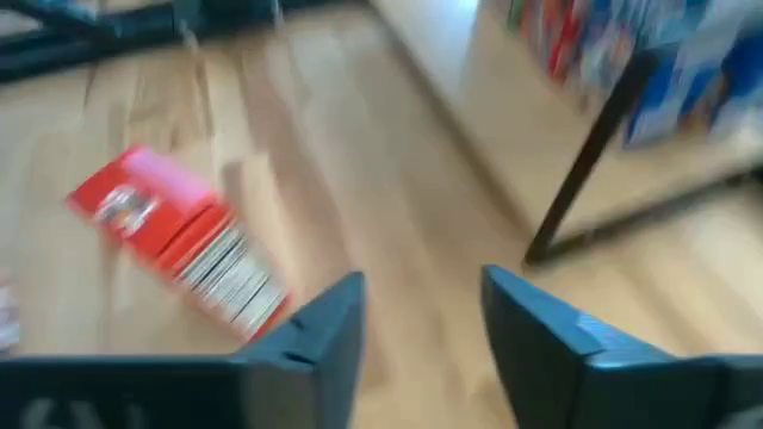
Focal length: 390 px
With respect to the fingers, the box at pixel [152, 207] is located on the left.
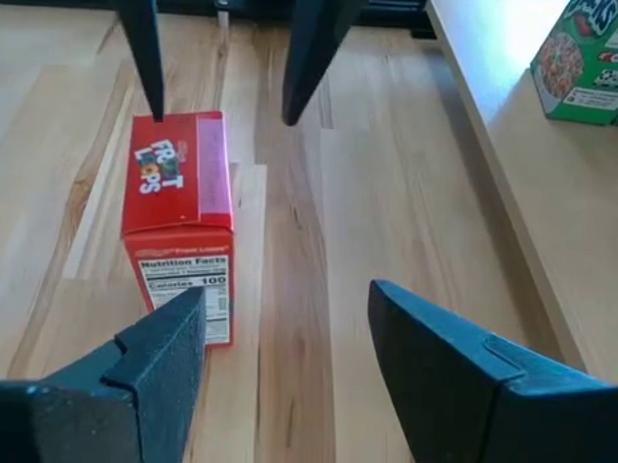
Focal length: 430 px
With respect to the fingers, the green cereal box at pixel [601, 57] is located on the right.
